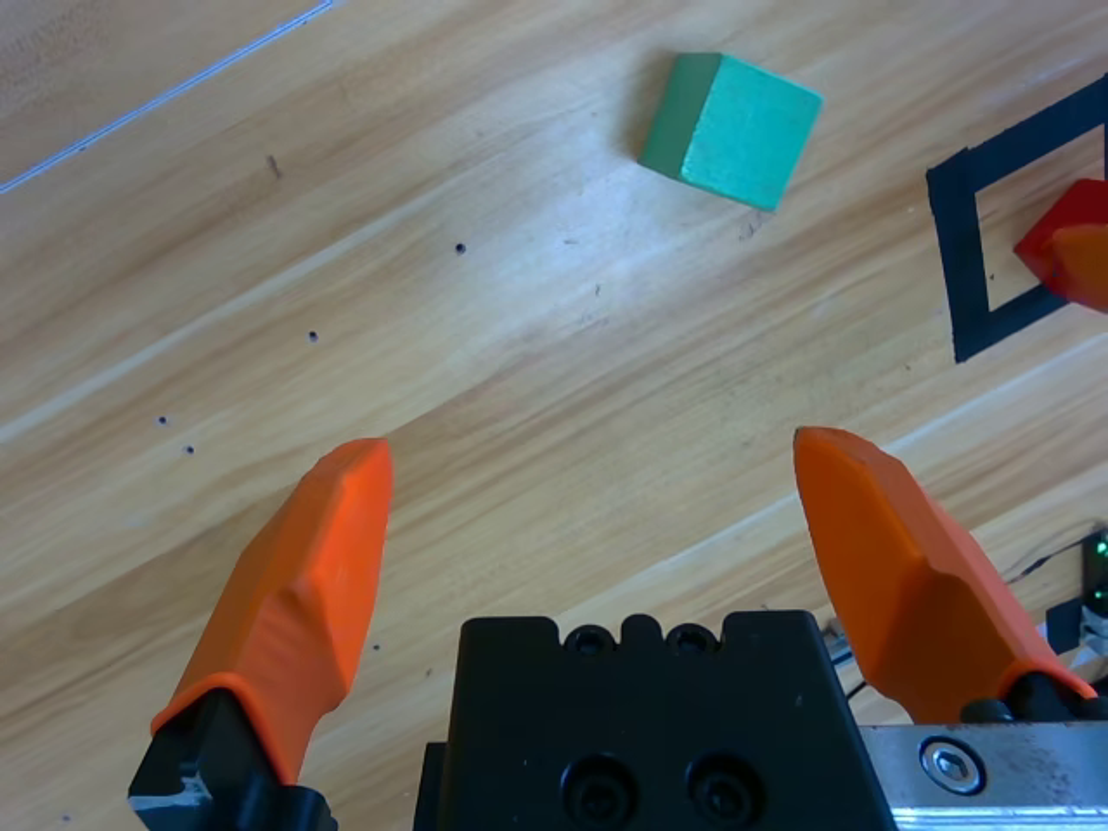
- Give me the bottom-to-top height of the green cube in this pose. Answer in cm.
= 4.1
